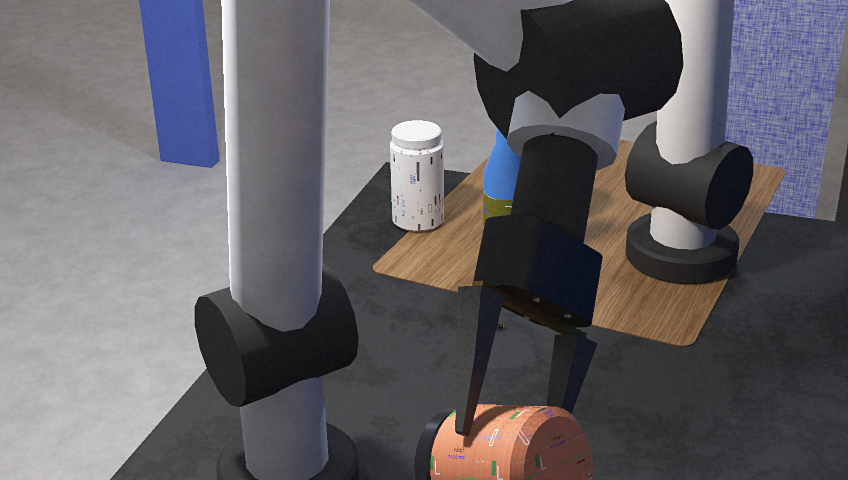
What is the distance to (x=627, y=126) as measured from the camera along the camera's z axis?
137.25 inches

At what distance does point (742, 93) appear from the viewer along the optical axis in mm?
2689

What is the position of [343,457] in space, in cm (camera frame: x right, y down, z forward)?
(-7.7, 20.8, 114.4)

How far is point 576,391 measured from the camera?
2.724ft

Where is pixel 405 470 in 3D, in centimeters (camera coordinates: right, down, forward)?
(-1.8, 22.8, 118.0)

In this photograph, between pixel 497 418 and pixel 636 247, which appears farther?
pixel 636 247

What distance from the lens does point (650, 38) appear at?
33.09 inches

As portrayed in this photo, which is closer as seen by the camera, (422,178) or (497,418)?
(497,418)

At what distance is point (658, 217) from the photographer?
4.891 feet

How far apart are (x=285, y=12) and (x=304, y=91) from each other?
0.225 ft

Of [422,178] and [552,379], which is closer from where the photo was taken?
[552,379]

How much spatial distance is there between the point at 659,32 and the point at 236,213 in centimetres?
36.3

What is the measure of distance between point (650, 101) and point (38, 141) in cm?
289.8

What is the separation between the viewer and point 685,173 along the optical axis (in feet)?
4.677

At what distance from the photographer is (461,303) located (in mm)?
776

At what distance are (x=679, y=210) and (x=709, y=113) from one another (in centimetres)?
12.8

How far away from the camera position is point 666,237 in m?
1.489
